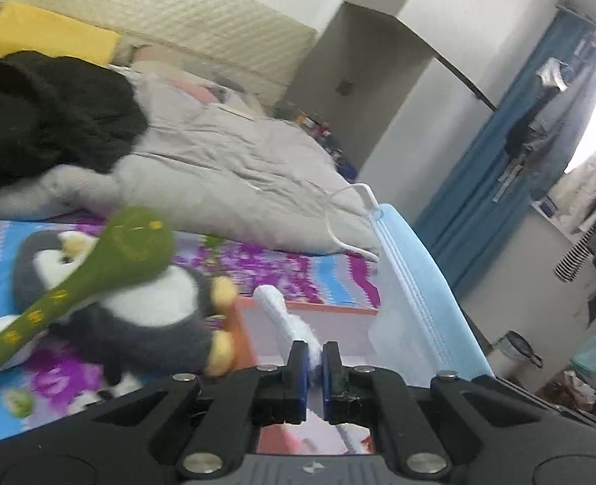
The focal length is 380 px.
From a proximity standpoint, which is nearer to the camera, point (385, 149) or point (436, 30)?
point (436, 30)

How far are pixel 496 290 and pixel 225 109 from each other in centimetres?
202.9

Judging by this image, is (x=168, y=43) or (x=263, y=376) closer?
(x=263, y=376)

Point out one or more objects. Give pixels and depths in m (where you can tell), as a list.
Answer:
- white cloth (288, 322)
- green plush stick (63, 298): 0.368 m
- penguin plush (149, 309): 0.433 m
- pink box (316, 312): 0.574 m

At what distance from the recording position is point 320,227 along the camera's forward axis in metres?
0.97

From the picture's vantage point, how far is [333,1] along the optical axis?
6.030 feet

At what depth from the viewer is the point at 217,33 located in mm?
1685

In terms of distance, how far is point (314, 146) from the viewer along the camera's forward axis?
150.6cm

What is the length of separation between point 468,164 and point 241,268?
2142 mm

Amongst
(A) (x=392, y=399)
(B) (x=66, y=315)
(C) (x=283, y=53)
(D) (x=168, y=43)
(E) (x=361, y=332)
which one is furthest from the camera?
(C) (x=283, y=53)

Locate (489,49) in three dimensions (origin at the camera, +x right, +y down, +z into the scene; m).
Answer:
(1.106, -1.160, 1.819)

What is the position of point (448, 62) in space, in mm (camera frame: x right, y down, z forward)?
(809, -1001, 1792)

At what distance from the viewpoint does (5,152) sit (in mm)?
449

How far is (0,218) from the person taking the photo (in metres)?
0.48

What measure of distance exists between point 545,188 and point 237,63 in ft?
5.26

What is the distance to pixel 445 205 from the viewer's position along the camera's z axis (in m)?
2.49

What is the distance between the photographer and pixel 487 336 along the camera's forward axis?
2.27 metres

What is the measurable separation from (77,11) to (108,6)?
155 millimetres
